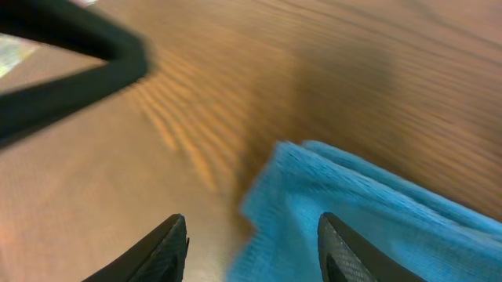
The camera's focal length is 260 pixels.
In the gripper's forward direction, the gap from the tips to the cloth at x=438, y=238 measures 1.1 in.
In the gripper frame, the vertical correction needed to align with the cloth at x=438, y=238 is 1.3 in down.
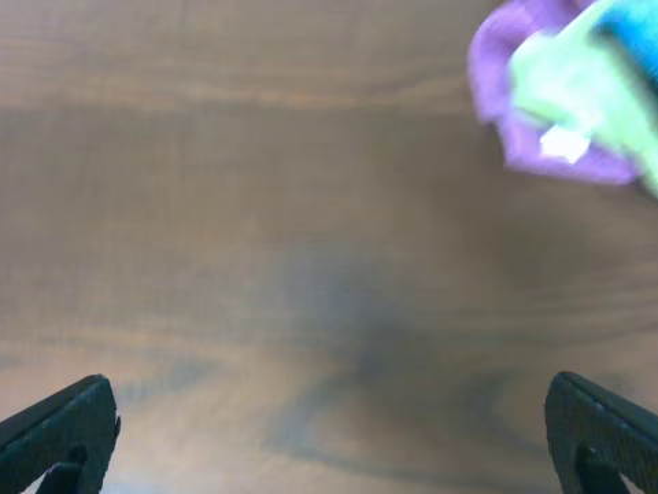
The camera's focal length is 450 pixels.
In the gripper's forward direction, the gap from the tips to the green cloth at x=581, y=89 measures 7.9 in.
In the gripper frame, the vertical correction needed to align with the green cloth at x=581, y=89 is 1.8 in up.
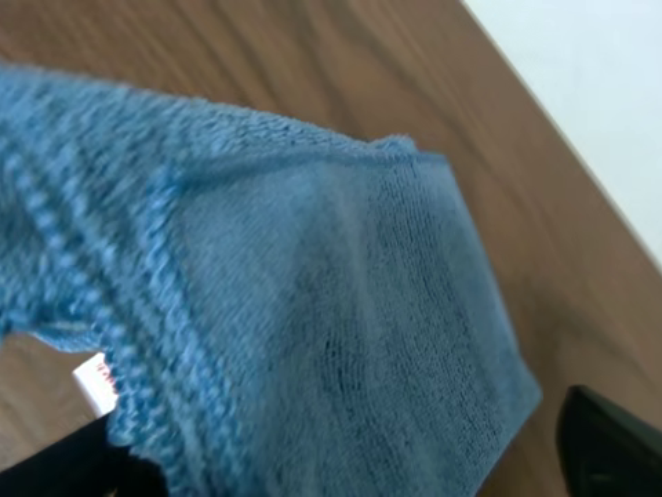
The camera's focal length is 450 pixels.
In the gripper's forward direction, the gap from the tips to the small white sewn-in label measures 1.1 in.
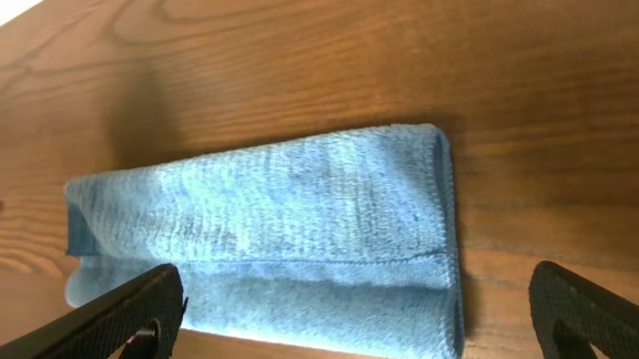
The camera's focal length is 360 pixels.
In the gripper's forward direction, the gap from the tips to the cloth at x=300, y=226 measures 3.6 in.
